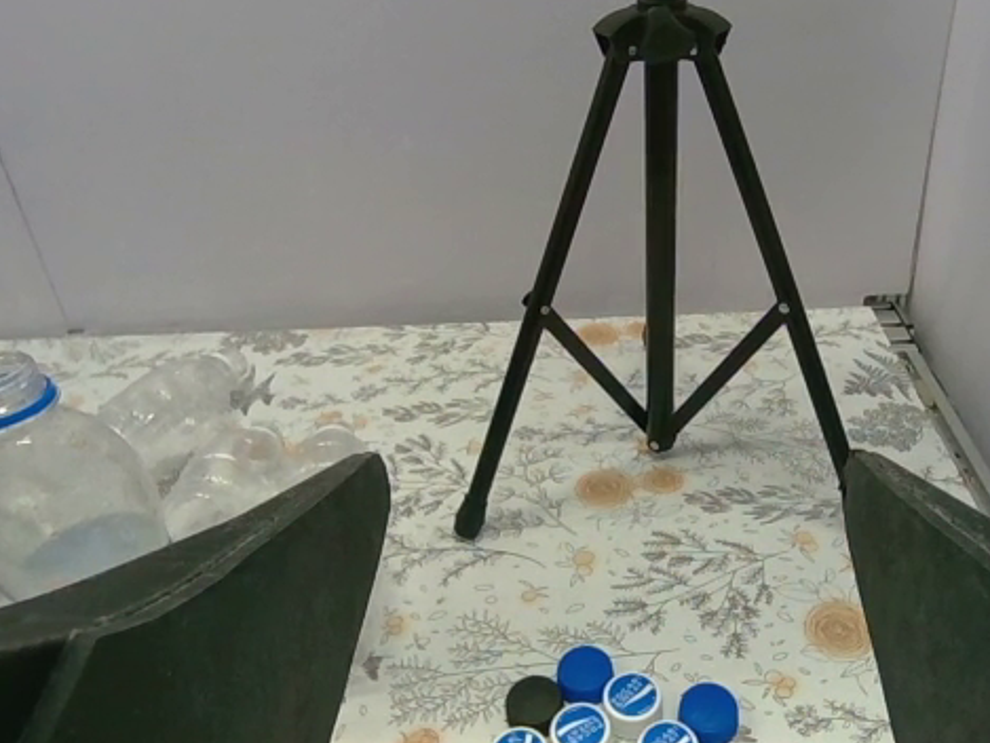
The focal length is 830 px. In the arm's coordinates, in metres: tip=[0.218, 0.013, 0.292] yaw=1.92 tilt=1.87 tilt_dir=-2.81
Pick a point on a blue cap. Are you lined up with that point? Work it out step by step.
Blue cap: at (708, 710)
Going straight down, the gripper lands: below the picture
Gap right in the picture: about 0.030 m
Gap up in the picture: about 0.138 m
Picture right, in the arm's axes = (cos(yaw), sin(yaw)) = (cos(1.92), sin(1.92)) = (-0.342, 0.940)
Picture up, in the arm's axes = (-sin(yaw), cos(yaw)) = (-0.940, -0.342)
Move = gap right * picture right + gap up * picture up = 0.030 * (-0.342, 0.940) + 0.138 * (-0.940, -0.342) = (-0.140, -0.019) m
New position = tip + move = (0.218, 0.013) + (-0.140, -0.019) = (0.078, -0.006) m
Distance to move = sqrt((-0.140)^2 + (-0.019)^2) = 0.141 m
Lined up (within 0.02 m)? 0.141 >= 0.02, so no
